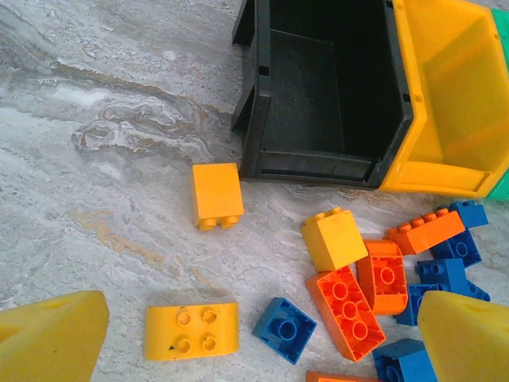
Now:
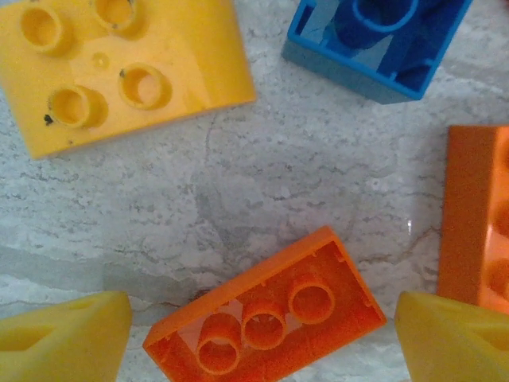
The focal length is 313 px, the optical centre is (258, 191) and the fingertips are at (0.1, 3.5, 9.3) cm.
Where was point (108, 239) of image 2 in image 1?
out of view
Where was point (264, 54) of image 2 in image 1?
[244, 329]
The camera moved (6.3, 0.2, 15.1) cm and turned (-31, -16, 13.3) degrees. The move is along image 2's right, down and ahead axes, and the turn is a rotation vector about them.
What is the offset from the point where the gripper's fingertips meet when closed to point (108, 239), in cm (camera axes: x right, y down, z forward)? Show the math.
In image 1: out of view, so can't triangulate
Depth by eye ≈ 9.6 cm
Right of the camera = (x - centre x) × depth / focal length = (108 - 258) × 9.6 / 313 = -4.6 cm
Down from the camera = (y - centre y) × depth / focal length = (239 - 191) × 9.6 / 313 = 1.5 cm
From the fingertips = (right, down, depth) - fingertips = (-4.6, 1.5, 9.6) - (0.1, 3.5, 9.3) = (-4.7, -2.0, 0.3) cm
Between the fingers? maybe
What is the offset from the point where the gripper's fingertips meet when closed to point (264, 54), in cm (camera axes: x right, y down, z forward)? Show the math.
In image 1: (244, 329)
Lens distortion: small
Without the rotation = (244, 329) rotated by (31, 16, -13.3) degrees = (343, 143)
Disparity in y = 143 - 54 = 89 px
Pixels from centre = 143 - 191 = -48 px
Depth = (focal length × move down - pixels from centre × move ahead) / disparity = (313 × 0.2 - (-48) × 15.1) / 89 = (62.6 - (-724.8)) / 89 = 787.4 / 89 = 8.8 cm
Right of the camera = (x - centre x) × depth / focal length = (264 - 258) × 8.8 / 313 = 0.2 cm
Down from the camera = (y - centre y) × depth / focal length = (54 - 191) × 8.8 / 313 = -3.9 cm
From the fingertips = (right, down, depth) - fingertips = (0.2, -3.9, 8.8) - (0.1, 3.5, 9.3) = (0.1, -7.4, -0.5) cm
Between the fingers? no
